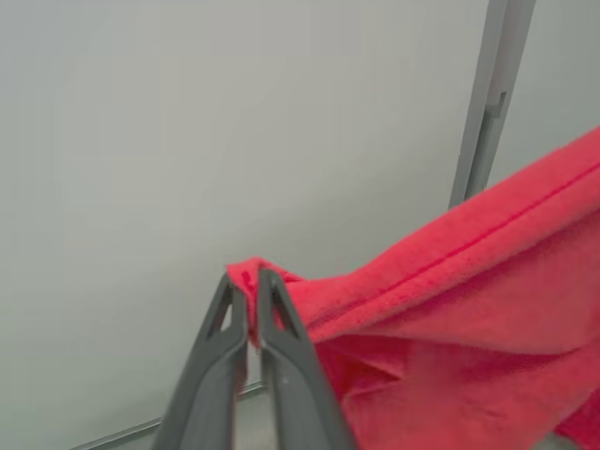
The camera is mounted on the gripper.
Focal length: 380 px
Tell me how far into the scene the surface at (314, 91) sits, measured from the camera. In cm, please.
35 centimeters
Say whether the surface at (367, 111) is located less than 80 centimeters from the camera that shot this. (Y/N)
Y
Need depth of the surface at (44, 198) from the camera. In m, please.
0.31 meters
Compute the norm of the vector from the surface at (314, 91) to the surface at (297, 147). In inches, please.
2 inches
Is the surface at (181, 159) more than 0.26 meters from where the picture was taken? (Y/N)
Y
